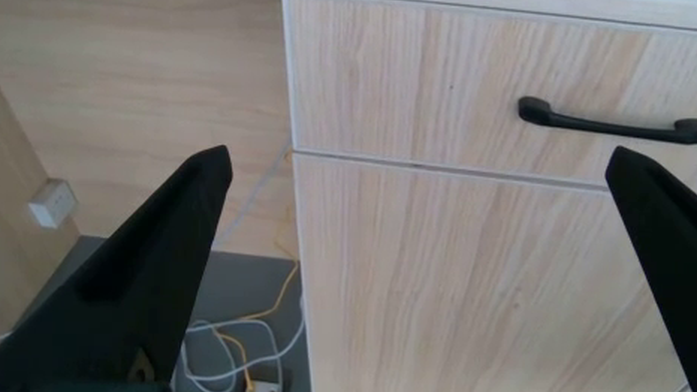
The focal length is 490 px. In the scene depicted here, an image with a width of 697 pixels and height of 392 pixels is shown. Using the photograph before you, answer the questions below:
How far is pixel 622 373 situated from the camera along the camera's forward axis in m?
0.56

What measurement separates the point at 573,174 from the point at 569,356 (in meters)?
0.28

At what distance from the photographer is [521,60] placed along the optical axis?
30.3 cm

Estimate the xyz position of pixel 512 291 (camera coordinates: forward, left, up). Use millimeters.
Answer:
(475, -158, -91)

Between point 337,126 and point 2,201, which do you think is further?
point 2,201

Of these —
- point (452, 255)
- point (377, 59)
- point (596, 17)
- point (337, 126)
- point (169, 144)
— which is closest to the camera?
point (596, 17)

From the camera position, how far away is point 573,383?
0.59 metres

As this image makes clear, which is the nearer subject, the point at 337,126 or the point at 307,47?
the point at 307,47

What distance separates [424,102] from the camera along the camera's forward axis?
0.34 metres

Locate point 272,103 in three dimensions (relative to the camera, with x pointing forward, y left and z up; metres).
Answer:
(0.998, 0.144, 0.180)

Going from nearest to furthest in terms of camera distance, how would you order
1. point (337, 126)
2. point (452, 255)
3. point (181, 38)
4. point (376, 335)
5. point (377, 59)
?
point (377, 59)
point (337, 126)
point (452, 255)
point (376, 335)
point (181, 38)

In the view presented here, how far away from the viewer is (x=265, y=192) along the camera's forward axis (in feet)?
3.88

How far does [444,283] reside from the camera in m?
0.48

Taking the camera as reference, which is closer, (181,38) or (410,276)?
(410,276)

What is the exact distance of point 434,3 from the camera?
0.29m

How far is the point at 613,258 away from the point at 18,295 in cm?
127.9

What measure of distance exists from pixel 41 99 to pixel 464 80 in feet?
3.46

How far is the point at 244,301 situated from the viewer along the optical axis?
4.111 feet

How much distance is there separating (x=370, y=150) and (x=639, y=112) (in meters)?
0.18

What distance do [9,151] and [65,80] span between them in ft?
0.73

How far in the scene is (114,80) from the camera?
102.5cm

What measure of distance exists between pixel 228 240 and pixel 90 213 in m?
0.35

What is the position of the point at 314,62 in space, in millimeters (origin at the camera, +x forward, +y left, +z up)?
(328, 21, 87)
